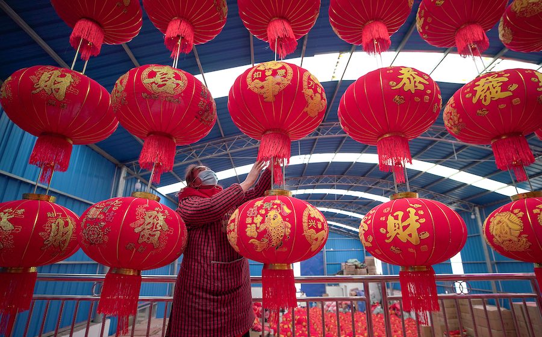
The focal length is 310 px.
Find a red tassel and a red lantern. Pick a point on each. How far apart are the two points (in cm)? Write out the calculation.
Red tassel: pixel (278, 289), depth ≈ 136.8 cm
Red lantern: pixel (130, 246), depth ≈ 129.7 cm
Difference across the image ≈ 64.7 cm
Depth difference = 136.8 - 129.7 = 7.1 cm
Distance = √(difference across the image² + depth difference²) = √(64.7² + 7.1²) = 65.1 cm
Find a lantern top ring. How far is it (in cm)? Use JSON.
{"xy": [39, 197], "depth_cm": 157.4}
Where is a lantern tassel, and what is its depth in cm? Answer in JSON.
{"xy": [419, 291], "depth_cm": 144.0}
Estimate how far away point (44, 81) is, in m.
1.583
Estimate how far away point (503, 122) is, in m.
1.638
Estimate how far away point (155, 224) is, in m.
1.335
